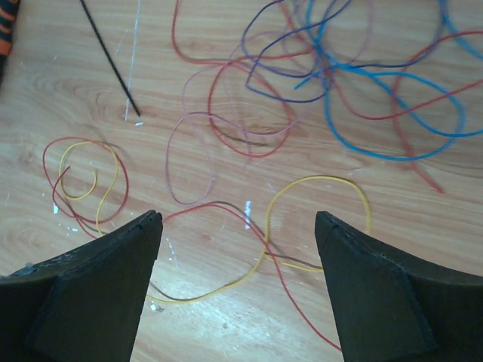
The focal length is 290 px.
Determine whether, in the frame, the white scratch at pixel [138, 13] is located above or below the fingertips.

above

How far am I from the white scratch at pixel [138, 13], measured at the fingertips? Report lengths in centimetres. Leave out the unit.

28.9

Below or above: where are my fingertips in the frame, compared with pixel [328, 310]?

above

